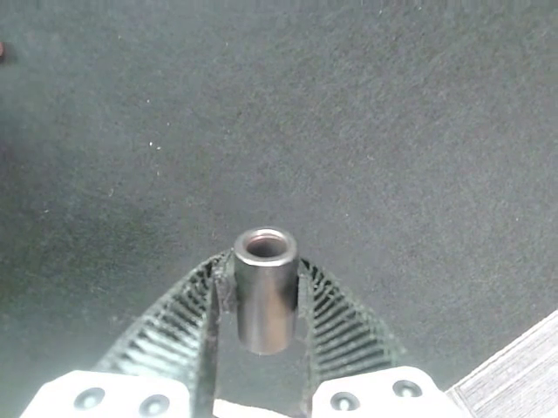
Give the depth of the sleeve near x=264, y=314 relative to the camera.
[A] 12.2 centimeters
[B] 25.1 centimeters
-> A
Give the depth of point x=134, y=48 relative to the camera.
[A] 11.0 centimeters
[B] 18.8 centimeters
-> B
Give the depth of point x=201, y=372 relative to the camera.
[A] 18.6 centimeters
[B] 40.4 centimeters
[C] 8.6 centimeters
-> C
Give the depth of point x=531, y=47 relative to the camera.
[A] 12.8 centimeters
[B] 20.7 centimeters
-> B
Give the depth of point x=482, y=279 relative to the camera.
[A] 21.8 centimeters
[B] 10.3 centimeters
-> A
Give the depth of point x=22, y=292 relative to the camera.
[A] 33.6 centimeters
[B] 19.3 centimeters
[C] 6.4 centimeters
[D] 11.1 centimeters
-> B
